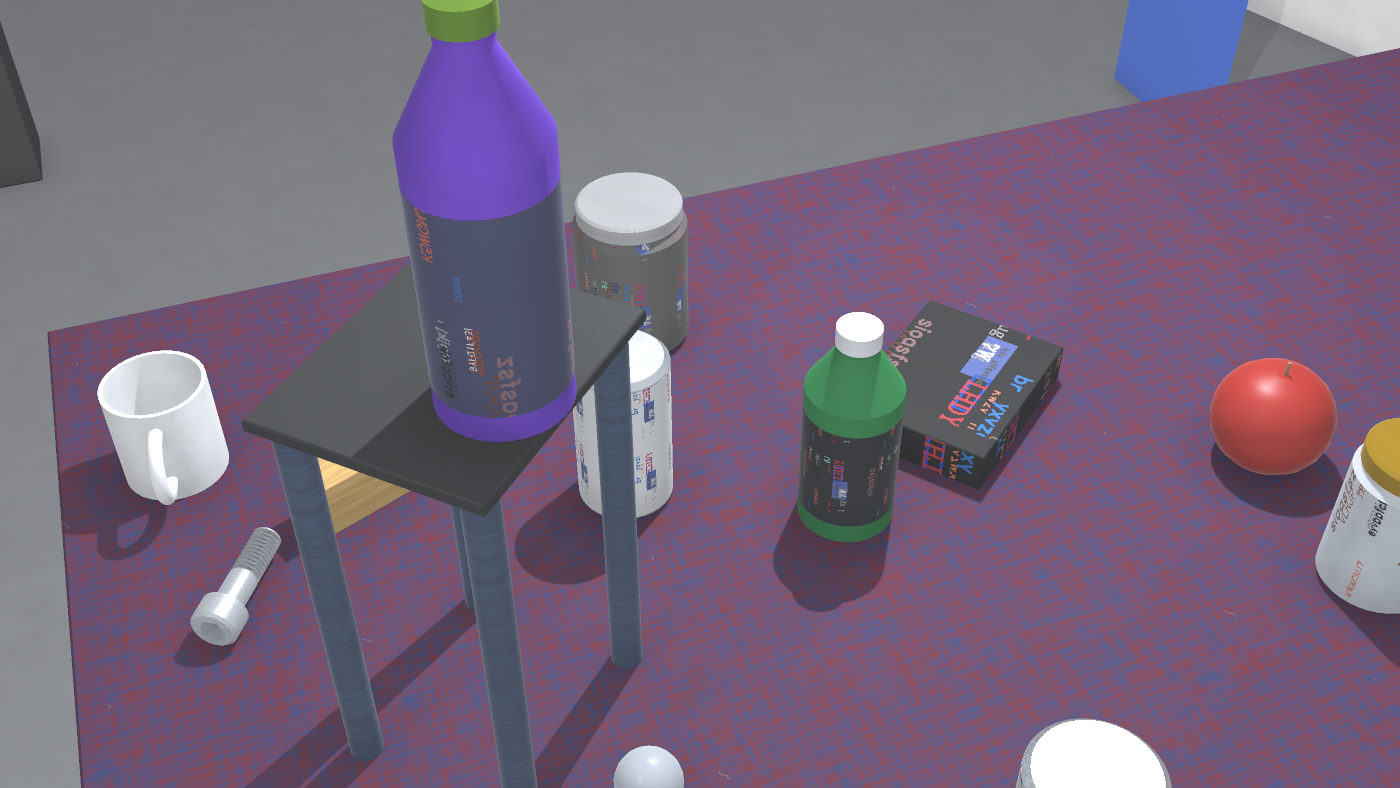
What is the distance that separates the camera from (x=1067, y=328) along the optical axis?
1.200m

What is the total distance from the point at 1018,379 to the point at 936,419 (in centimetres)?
7.8

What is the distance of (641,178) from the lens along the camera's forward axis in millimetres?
1140

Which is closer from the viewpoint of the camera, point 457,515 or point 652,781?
point 652,781

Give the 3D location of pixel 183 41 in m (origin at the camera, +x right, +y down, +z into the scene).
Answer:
(-1.058, -0.722, 3.089)

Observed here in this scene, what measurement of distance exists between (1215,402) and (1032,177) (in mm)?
372

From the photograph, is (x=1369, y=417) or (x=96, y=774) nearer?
(x=96, y=774)

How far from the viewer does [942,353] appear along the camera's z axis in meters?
1.127

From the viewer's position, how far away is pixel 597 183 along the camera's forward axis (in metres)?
1.135

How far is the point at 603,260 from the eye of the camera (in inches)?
43.51

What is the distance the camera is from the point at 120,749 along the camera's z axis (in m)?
0.898

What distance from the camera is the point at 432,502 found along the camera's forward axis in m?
1.054

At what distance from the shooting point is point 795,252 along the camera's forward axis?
1280 mm

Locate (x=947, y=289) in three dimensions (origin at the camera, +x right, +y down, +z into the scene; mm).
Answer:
(203, -86, 1240)

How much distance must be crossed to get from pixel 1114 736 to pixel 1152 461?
35.7 centimetres

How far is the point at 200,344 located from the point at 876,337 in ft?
1.846

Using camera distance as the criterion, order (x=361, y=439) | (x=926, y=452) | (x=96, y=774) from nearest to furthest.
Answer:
(x=361, y=439) < (x=96, y=774) < (x=926, y=452)
